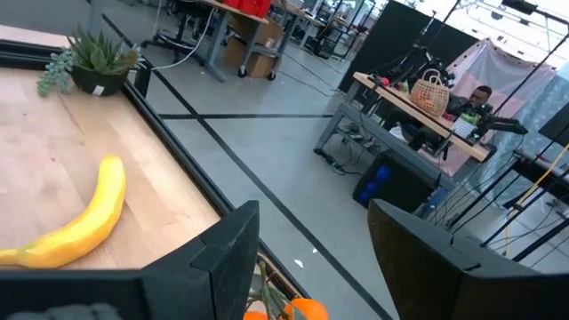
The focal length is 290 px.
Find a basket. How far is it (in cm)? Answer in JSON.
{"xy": [429, 92], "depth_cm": 231.1}
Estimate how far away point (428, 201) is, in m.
2.206
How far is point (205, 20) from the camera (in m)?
3.055
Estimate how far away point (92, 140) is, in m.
0.457
